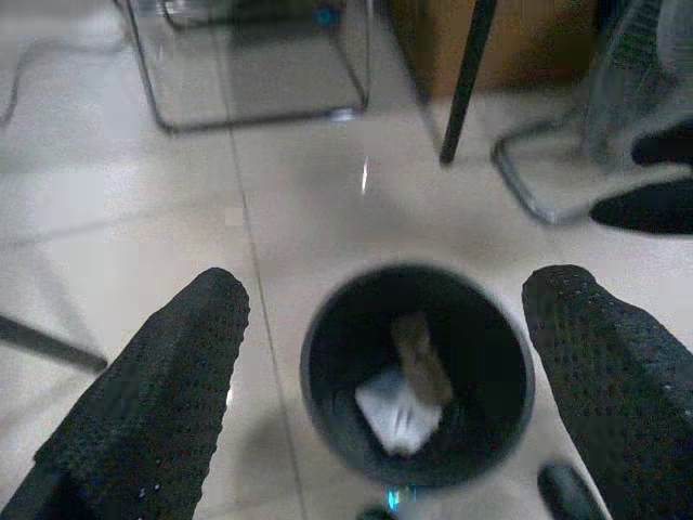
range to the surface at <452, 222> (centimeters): 85.5
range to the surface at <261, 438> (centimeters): 66.7
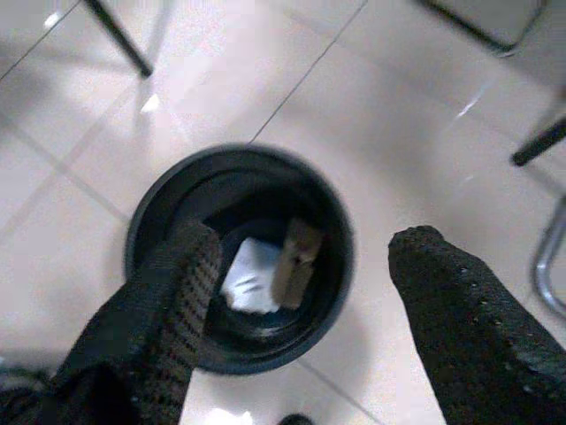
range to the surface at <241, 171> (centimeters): 45.2
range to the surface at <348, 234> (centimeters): 38.9
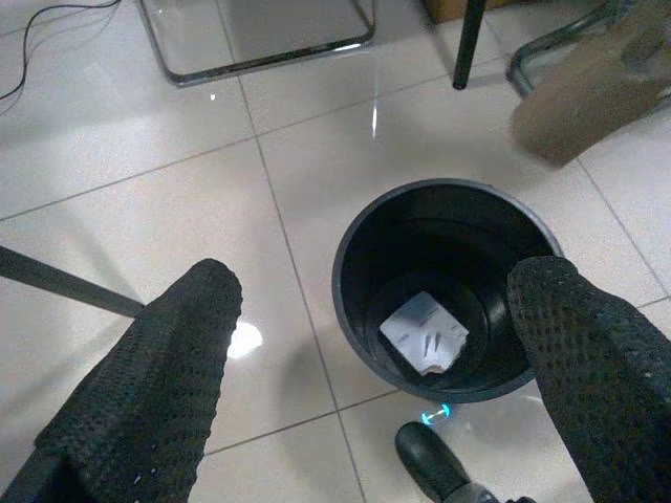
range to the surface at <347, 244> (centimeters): 46.4
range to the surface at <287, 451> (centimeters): 63.2
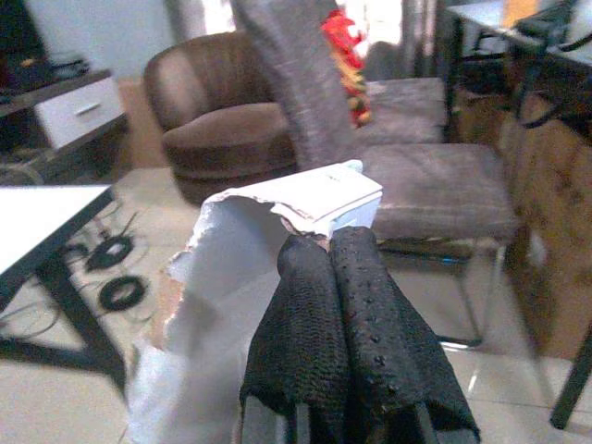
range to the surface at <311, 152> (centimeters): 83.0
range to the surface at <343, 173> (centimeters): 13.0
